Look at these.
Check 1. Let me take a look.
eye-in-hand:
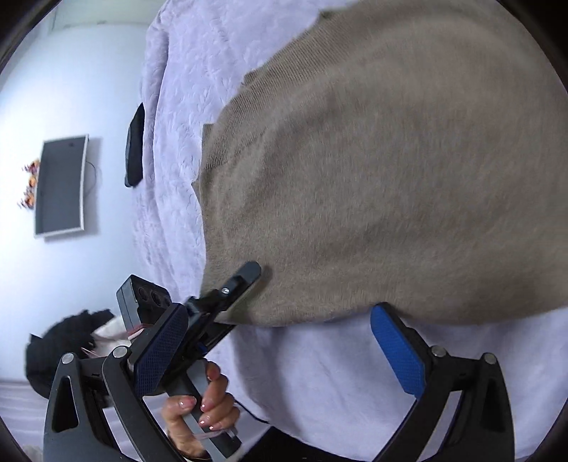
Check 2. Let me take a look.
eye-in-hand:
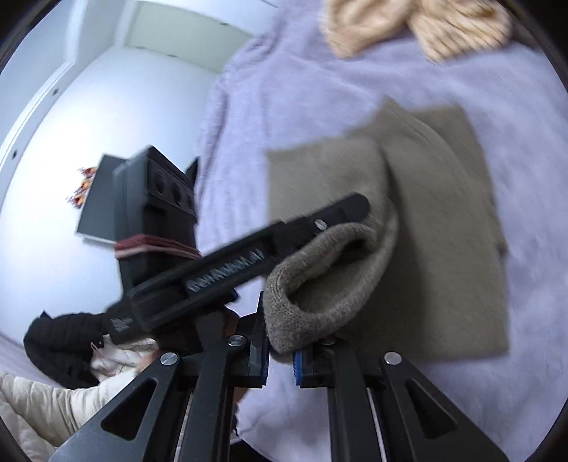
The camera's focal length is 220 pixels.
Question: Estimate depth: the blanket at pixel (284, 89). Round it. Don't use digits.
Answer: Forty-three centimetres

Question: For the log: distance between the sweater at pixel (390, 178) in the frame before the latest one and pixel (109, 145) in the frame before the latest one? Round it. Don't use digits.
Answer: One hundred eighty-three centimetres

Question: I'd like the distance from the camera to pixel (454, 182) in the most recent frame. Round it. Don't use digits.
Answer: Fourteen centimetres

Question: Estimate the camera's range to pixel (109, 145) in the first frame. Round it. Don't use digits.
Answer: One hundred fifteen centimetres

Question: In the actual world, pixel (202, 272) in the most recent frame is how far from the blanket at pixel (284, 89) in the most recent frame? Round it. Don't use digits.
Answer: Fifty-one centimetres

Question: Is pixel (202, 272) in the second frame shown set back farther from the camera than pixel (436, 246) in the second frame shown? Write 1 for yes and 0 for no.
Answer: 0

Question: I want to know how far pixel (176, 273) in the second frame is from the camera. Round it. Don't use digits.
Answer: Eight centimetres

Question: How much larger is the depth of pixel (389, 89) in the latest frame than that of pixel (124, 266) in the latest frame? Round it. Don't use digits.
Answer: Twelve centimetres

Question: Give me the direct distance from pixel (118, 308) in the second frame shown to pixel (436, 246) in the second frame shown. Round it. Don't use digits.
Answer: Twenty-three centimetres

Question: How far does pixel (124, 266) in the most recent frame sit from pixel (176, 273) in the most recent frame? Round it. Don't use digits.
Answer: Four centimetres

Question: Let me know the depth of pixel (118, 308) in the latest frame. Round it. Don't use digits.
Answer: Nine centimetres

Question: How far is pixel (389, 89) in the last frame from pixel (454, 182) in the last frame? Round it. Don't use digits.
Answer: Seventeen centimetres

